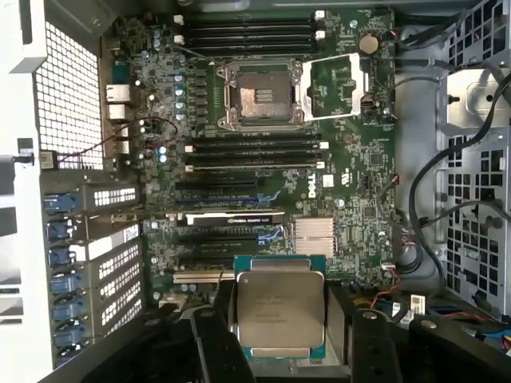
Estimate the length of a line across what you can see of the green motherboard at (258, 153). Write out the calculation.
Real span ≈ 28.1 cm
Endpoints: (140, 158), (393, 149)
Span in the image = √((393 − 140)² + (158 − 149)²) = 253 px
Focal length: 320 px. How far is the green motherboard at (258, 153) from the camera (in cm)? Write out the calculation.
Distance from the camera = focal length × real span / span in the image = 320 × 28.1 / 253 = 35.5 cm
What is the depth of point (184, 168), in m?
0.351
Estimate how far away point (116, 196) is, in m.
0.299
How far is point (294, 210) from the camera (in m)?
0.354
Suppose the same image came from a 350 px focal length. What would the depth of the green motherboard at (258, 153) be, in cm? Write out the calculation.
Distance from the camera = focal length × real span / span in the image = 350 × 28.1 / 253 = 38.9 cm
